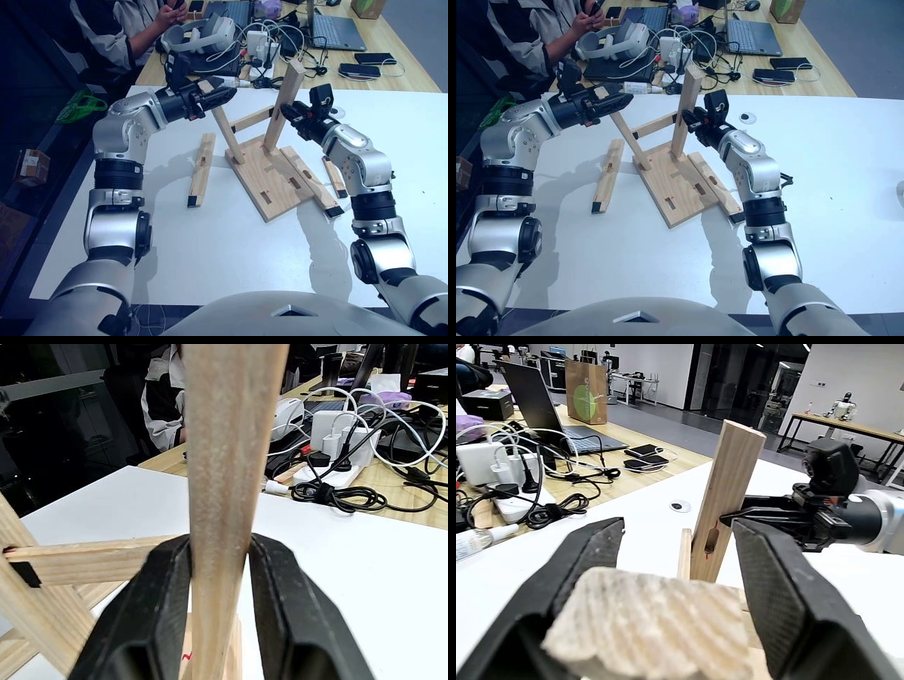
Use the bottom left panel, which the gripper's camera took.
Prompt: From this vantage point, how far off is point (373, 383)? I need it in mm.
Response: 762 mm

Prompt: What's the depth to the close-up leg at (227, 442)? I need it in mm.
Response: 70 mm

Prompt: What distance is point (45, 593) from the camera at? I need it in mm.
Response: 141 mm

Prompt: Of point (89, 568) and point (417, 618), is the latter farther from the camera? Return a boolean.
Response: true

